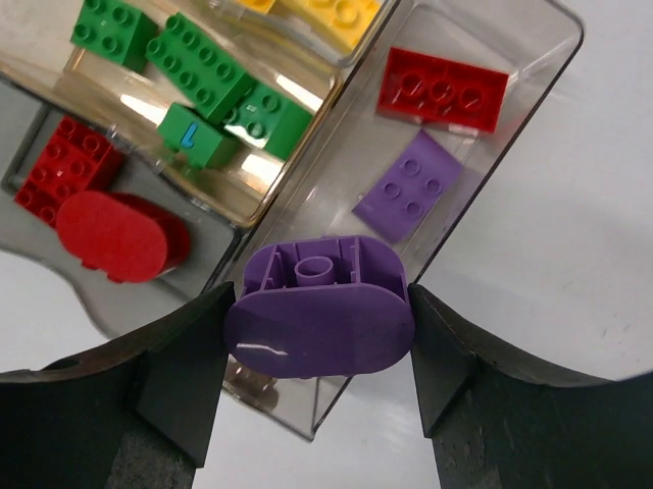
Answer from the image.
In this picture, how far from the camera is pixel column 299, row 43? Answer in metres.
0.221m from the camera.
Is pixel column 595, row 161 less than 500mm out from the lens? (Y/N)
Y
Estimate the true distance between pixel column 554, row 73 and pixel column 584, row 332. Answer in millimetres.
Estimated: 157mm.
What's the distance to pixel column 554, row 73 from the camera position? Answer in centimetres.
Looks like 22.9cm.
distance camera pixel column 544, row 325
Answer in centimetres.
Around 24.6cm.
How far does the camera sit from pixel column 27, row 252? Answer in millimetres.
Somewhere near 218mm.
